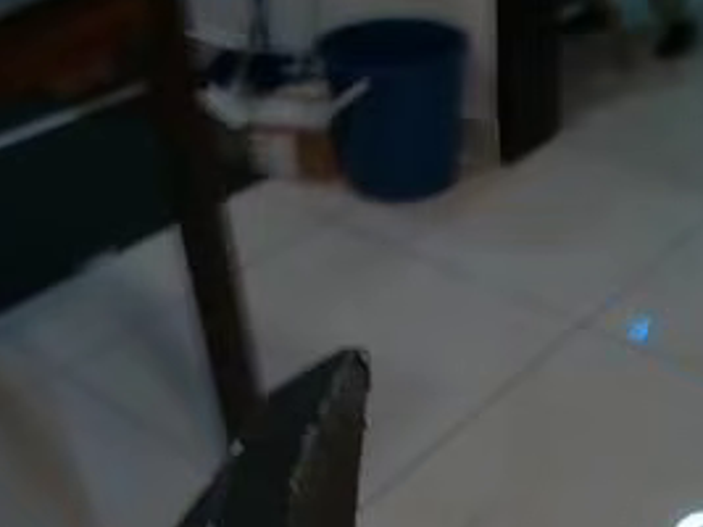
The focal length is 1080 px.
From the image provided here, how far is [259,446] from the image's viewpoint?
92 millimetres

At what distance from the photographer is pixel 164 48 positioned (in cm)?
93.7

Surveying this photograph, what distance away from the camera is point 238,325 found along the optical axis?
3.638 ft

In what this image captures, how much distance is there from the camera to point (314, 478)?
0.09m

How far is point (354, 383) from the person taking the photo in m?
0.12

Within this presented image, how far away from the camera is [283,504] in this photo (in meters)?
0.08

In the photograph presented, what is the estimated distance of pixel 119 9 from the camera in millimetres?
891
